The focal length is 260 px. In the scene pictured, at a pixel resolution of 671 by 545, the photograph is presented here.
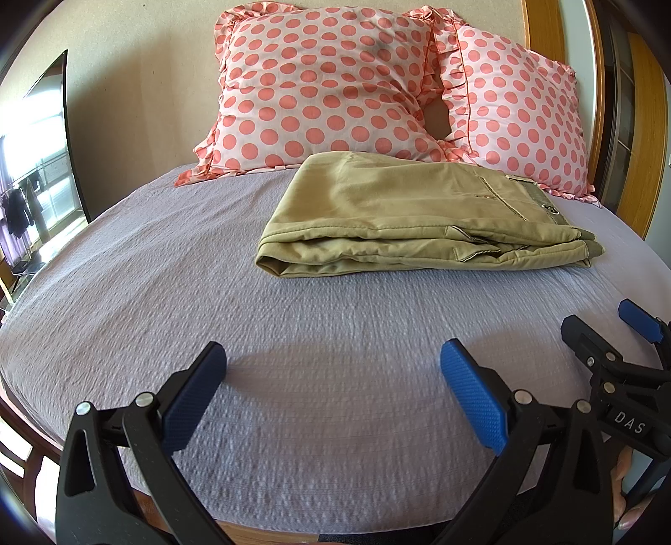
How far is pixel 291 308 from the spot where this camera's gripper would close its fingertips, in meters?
0.03

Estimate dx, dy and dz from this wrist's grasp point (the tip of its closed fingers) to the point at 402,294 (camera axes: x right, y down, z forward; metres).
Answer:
(0.041, -0.023, 0.019)

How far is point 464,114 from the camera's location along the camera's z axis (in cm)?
40.3

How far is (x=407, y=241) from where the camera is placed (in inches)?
5.86

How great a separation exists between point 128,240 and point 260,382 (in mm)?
231

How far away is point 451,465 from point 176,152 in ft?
2.49

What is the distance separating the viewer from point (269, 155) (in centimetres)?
36.3

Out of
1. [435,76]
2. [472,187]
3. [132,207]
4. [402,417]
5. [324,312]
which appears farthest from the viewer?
[435,76]

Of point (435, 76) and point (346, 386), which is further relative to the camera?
point (435, 76)

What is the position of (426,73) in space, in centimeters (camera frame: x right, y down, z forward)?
(19.3, -42.4, 39.7)

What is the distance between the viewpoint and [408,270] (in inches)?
6.55

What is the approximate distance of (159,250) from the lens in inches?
7.38

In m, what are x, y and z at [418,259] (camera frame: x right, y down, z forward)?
(0.049, -0.009, 0.147)

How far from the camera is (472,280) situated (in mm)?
159

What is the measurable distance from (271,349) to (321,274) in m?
0.06

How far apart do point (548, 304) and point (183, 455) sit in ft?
0.75

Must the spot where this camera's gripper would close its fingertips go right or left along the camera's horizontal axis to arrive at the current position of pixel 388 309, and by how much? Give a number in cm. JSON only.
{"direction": "right", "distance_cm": 3.0}

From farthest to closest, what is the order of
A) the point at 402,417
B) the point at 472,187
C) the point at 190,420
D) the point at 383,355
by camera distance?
the point at 472,187, the point at 383,355, the point at 402,417, the point at 190,420

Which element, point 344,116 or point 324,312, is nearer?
point 324,312

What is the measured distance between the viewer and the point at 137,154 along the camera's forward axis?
51.1cm

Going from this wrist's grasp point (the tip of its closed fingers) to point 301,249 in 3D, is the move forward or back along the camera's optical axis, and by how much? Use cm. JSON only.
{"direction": "forward", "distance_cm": 2.0}

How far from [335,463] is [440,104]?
0.63 m

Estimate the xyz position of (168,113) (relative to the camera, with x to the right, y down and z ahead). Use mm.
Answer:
(-426, -411, 461)

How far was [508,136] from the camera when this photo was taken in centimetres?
34.8

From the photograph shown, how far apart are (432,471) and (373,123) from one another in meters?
0.43

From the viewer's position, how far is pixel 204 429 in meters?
0.08
